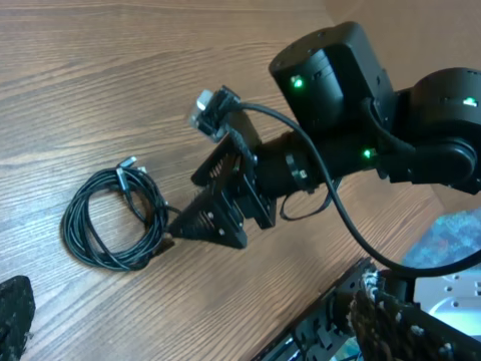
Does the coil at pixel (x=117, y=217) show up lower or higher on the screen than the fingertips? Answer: Higher
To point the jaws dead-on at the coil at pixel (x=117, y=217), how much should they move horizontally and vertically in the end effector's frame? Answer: 105 millimeters left and 157 millimeters down
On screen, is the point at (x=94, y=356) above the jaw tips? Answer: No
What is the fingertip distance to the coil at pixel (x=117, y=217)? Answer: Approximately 346 millimeters
